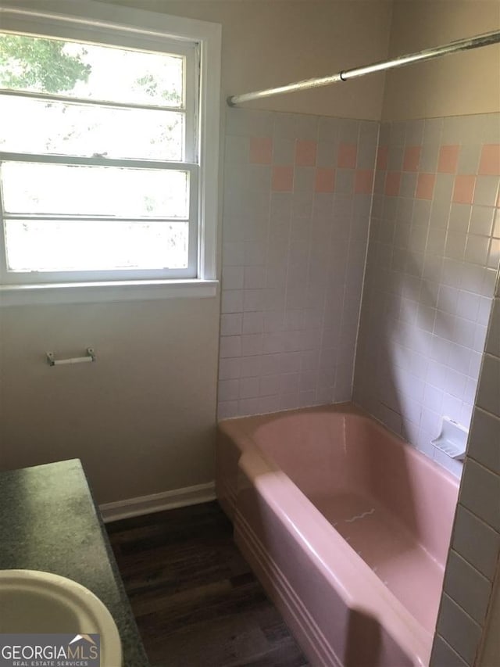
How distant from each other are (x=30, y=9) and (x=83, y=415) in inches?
58.4

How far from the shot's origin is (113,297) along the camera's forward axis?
6.94 ft

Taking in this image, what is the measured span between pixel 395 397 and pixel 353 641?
1.16m

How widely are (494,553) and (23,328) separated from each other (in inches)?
68.1

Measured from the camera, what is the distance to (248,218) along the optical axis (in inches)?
90.2

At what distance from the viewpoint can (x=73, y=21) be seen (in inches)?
72.8

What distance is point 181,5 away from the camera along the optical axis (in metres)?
1.96

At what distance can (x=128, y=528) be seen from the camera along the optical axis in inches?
93.0

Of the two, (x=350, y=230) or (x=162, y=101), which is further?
(x=350, y=230)

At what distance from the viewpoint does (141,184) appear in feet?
7.03

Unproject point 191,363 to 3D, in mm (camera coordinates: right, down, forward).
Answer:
(-260, 134, 2357)

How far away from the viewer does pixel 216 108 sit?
2102mm

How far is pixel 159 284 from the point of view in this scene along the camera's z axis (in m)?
2.17

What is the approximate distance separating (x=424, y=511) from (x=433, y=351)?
67 cm

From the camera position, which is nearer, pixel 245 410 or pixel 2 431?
pixel 2 431

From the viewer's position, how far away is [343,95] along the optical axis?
91.3 inches

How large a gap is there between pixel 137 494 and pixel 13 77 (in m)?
1.75

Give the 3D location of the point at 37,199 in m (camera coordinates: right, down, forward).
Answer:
(-0.79, -0.50, 2.00)

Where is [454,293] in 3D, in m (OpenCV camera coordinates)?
(0.80, -0.16, 2.10)

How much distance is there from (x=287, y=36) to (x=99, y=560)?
2.01 meters
